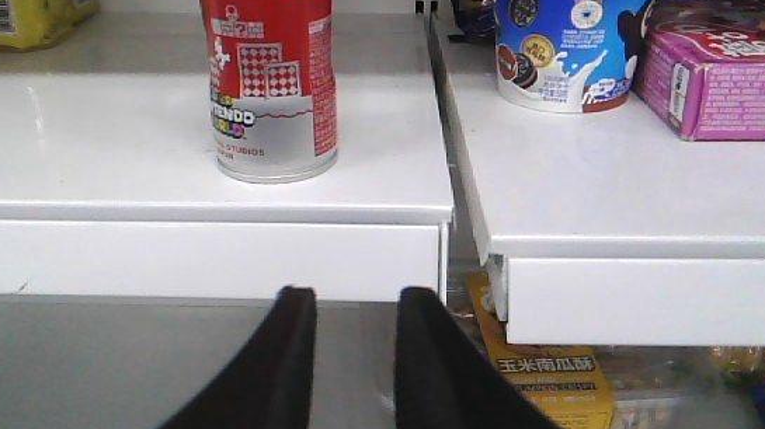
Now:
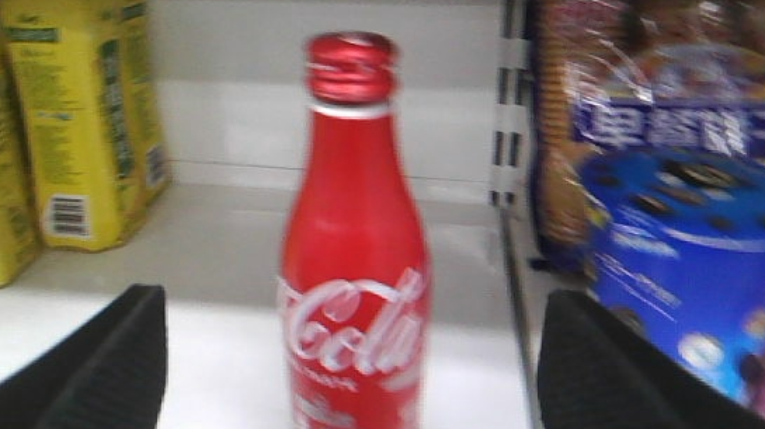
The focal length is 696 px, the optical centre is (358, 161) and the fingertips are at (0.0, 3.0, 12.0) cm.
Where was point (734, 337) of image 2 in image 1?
out of view
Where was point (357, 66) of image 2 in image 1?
out of view
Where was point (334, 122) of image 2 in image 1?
out of view
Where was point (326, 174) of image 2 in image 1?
out of view
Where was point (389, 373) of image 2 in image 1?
out of view
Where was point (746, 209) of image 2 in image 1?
out of view
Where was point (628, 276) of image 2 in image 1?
out of view
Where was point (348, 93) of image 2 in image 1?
out of view
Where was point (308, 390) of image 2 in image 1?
[218, 8]
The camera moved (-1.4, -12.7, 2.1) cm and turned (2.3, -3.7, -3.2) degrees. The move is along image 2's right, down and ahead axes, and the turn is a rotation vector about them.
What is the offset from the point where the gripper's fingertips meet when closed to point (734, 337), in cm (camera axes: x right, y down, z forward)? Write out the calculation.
Match in image 1: out of view, so can't triangulate
Depth by eye ≈ 28.6 cm
Right of the camera ≈ 15.3 cm
Down from the camera ≈ 7.2 cm
Offset = (right, down, depth) − fingertips = (15.3, 7.2, 28.6) − (0.0, 3.0, 12.0) = (15.3, 4.2, 16.6) cm
Between the fingers? no
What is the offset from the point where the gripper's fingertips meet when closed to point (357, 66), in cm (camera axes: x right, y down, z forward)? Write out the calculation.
Match in image 1: out of view, so can't triangulate
Depth by eye ≈ 20.1 cm
Right of the camera = (x − centre x) × depth / focal length = (357 − 358) × 20.1 / 696 = 0.0 cm
Down from the camera = (y − centre y) × depth / focal length = (66 − 161) × 20.1 / 696 = -2.7 cm
Offset = (right, down, depth) − fingertips = (0.0, -2.7, 20.1) − (0.0, 3.0, 12.0) = (0.0, -5.7, 8.1) cm
Between the fingers? no
